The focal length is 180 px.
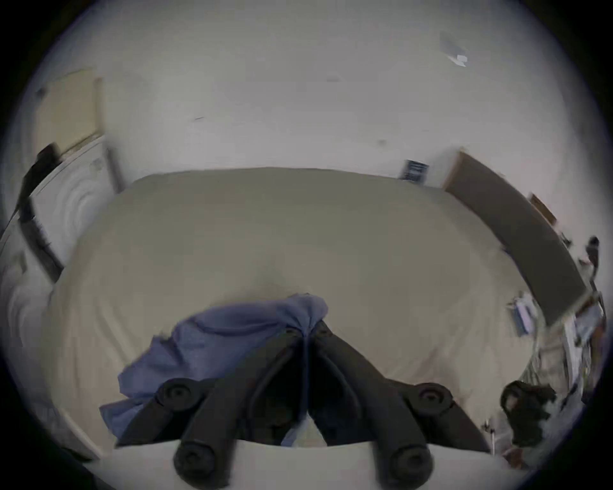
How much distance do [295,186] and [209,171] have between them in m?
0.48

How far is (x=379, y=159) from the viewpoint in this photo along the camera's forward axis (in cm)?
91.6

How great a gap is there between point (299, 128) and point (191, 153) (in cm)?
57.7

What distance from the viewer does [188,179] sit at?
28.18 inches

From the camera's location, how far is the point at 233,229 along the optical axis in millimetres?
493

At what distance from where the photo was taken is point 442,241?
0.58m

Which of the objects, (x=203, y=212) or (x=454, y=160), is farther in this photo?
(x=454, y=160)

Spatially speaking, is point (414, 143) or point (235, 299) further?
point (414, 143)

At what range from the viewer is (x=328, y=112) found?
712 mm

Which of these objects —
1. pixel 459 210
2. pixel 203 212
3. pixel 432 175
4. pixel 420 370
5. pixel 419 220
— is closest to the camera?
pixel 420 370

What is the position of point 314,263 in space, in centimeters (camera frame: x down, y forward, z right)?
(4.4, 44.0, 1.8)

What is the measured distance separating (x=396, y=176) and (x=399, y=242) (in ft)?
2.20

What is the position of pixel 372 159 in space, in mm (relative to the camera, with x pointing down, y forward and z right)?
(-489, 914, 374)

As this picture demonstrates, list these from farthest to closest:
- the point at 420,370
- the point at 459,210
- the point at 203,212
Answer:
the point at 459,210, the point at 203,212, the point at 420,370

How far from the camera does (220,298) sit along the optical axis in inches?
13.34

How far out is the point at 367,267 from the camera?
45.1cm

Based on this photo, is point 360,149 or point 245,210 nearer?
point 245,210

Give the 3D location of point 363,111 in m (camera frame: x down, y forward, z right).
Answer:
(-0.672, 0.715, 0.284)

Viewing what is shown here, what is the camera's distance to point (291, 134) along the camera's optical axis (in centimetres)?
77.5

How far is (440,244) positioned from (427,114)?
0.78m

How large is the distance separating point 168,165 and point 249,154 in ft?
1.60

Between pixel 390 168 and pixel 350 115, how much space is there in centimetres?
41.1

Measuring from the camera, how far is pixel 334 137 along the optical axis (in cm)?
80.8
